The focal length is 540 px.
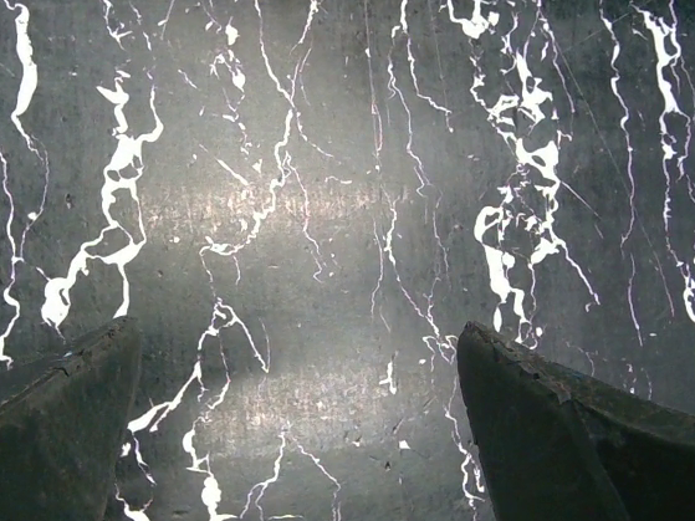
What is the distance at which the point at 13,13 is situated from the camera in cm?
22.2

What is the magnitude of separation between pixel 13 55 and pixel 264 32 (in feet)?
0.37

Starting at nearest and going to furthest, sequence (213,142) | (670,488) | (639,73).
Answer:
(670,488) → (213,142) → (639,73)

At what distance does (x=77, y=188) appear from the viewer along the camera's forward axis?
227mm

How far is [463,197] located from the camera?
0.956 ft

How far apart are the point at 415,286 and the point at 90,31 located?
0.20m

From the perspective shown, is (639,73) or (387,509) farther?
(639,73)

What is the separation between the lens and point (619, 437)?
2.99 inches

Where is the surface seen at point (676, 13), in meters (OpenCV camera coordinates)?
(0.203, -0.153, 0.347)

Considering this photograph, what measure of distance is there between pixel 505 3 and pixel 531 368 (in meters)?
0.26

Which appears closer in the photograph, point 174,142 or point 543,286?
point 174,142

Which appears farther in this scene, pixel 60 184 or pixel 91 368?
pixel 60 184

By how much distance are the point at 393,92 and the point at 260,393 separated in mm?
165

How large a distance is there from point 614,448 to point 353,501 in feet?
0.69

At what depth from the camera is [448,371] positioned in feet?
0.93

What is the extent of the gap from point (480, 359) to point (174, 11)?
0.695 ft

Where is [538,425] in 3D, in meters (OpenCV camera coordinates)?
(0.035, 0.030, 0.101)

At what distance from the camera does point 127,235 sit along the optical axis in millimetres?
234

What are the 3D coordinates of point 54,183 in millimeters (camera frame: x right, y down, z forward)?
(-128, -34, 224)

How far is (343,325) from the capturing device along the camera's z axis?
10.47 inches

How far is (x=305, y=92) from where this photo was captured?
0.868ft

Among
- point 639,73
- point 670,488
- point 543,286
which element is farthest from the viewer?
point 639,73

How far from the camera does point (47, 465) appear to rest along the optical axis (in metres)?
0.09
